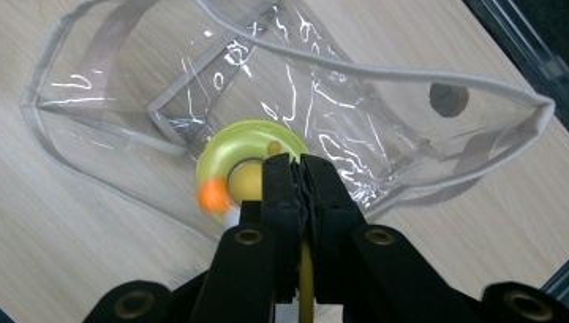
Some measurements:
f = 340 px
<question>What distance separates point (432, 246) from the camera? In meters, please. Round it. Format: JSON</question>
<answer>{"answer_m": 0.41}</answer>
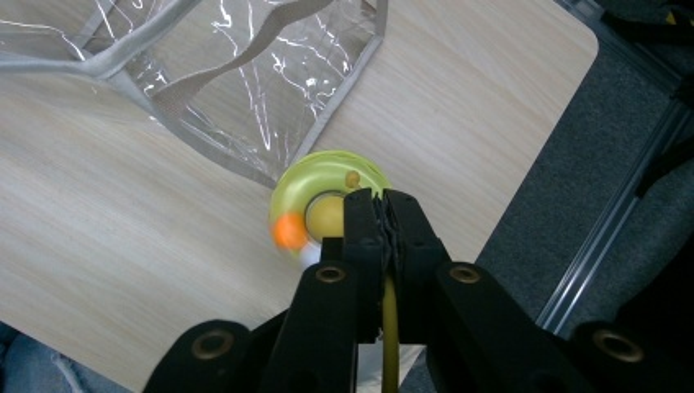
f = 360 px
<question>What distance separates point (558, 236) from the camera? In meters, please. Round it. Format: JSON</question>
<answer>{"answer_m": 1.13}</answer>
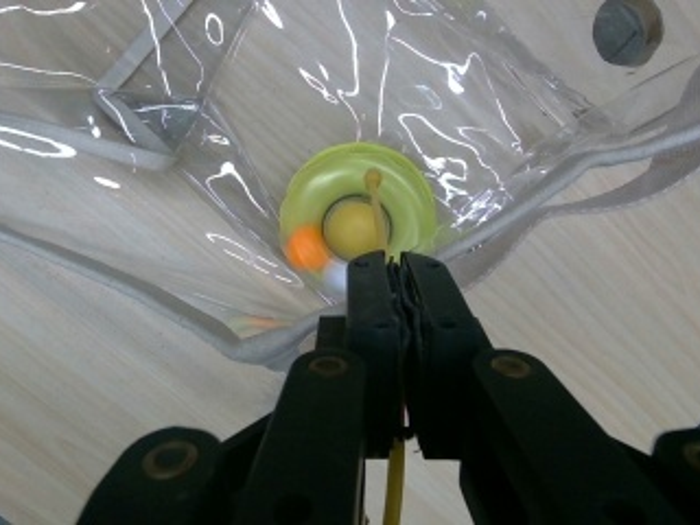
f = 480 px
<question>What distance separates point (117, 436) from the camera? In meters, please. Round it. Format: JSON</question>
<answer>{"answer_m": 0.31}</answer>
